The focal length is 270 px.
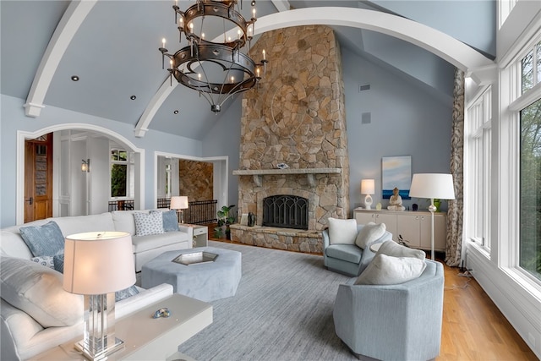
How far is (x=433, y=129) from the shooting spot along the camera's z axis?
5.63 meters

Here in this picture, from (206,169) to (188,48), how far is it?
9.05 meters

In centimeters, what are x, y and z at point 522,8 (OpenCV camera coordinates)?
(238, -162, 253)

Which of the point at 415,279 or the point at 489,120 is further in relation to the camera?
the point at 489,120

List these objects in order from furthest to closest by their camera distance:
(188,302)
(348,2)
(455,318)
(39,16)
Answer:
(348,2), (39,16), (455,318), (188,302)

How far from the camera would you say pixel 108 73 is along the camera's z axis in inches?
199

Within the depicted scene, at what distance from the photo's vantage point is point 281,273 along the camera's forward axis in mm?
4332

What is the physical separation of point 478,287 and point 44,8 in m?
7.20

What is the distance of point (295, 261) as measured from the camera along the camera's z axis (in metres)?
4.97

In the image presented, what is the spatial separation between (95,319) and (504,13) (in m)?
4.70

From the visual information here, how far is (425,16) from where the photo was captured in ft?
11.7

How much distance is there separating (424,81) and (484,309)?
3920mm

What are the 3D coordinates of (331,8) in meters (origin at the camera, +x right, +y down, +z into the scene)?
(0.95, -2.65, 4.14)

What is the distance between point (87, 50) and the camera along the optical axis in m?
4.52

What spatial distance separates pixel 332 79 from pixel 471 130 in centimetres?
286

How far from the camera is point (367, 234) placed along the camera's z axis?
13.8 feet

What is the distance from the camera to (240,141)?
24.0ft

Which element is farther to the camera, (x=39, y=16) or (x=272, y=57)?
(x=272, y=57)

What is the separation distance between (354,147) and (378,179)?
932mm

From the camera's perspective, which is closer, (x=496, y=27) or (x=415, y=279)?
(x=415, y=279)

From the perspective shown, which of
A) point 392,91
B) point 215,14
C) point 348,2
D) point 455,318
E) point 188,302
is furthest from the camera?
point 392,91

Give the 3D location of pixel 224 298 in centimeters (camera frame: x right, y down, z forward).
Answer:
(-57, 148, 335)

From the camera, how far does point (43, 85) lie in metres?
4.39
